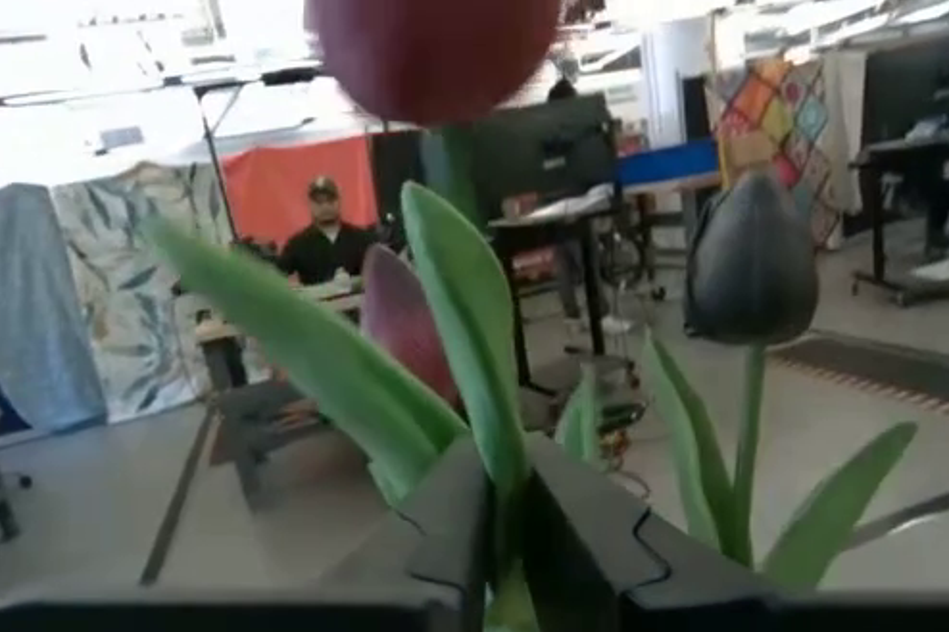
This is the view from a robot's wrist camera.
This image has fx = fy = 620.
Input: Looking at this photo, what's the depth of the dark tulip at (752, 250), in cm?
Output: approx. 16.6 cm
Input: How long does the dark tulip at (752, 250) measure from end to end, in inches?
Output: approx. 1.9 in
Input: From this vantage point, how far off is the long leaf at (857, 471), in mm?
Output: approx. 156 mm
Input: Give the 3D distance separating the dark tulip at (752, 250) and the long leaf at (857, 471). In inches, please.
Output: approx. 2.5 in
